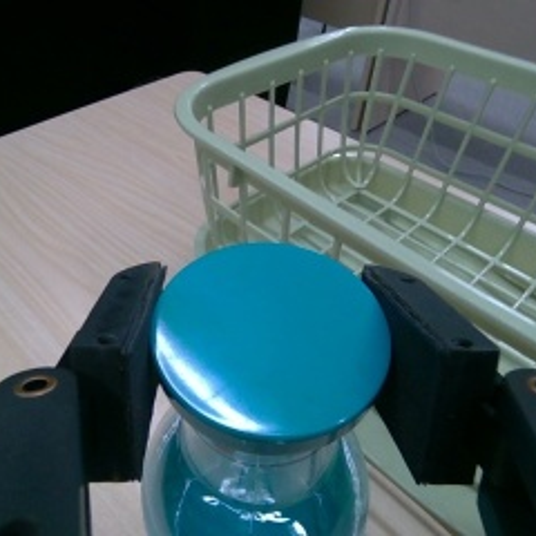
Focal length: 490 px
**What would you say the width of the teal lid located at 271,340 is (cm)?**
3.7 centimeters.

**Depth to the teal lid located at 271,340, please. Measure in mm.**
76 millimeters.

